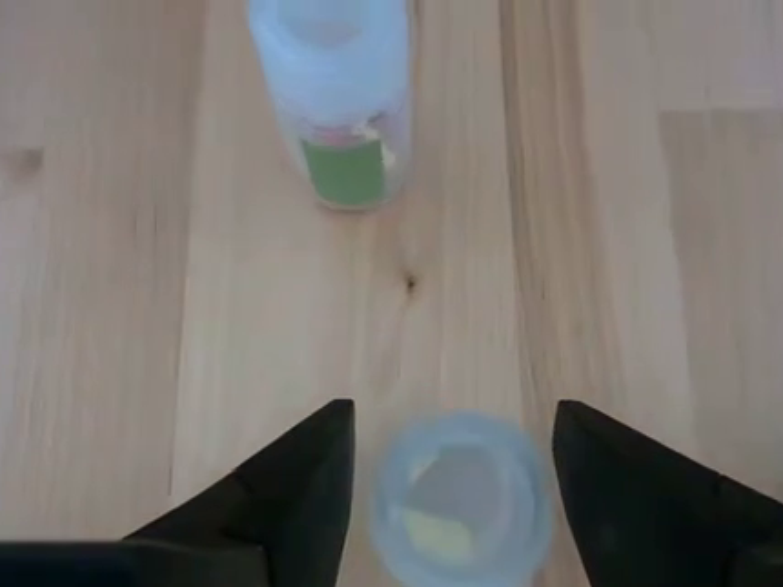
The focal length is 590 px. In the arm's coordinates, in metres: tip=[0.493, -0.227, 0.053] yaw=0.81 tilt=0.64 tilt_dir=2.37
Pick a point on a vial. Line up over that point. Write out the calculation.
Vial: at (332, 42)
Going straight down, the gripper lands at: (439, 458)
Error right in the picture ≈ -0.024 m
Error up in the picture ≈ 0.078 m
Picture right, in the arm's axes = (cos(yaw), sin(yaw)) = (cos(0.81), sin(0.81)) = (0.689, 0.724)
Picture up, in the arm's axes = (-sin(yaw), cos(yaw)) = (-0.724, 0.689)
Move = error right × picture right + error up × picture up = -0.024 × (0.689, 0.724) + 0.078 × (-0.724, 0.689) = (-0.073, 0.036) m
Target = tip + move = (0.493, -0.227) + (-0.073, 0.036) = (0.420, -0.191) m
Length of the move = √((-0.073)² + 0.036²) = 0.081 m
Lined up before moving (within 0.02 m)? 0.081 ≥ 0.02, so no
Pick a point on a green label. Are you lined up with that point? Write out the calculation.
Green label: at (345, 166)
Going straight down, the gripper lands at: (439, 458)
Error right in the picture ≈ -0.024 m
Error up in the picture ≈ 0.070 m
Picture right, in the arm's axes = (cos(yaw), sin(yaw)) = (cos(0.81), sin(0.81)) = (0.689, 0.724)
Picture up, in the arm's axes = (-sin(yaw), cos(yaw)) = (-0.724, 0.689)
Move = error right × picture right + error up × picture up = -0.024 × (0.689, 0.724) + 0.070 × (-0.724, 0.689) = (-0.067, 0.031) m
Target = tip + move = (0.493, -0.227) + (-0.067, 0.031) = (0.426, -0.196) m
Length of the move = √((-0.067)² + 0.031²) = 0.074 m
Lined up (within 0.02 m)? 0.074 ≥ 0.02, so no
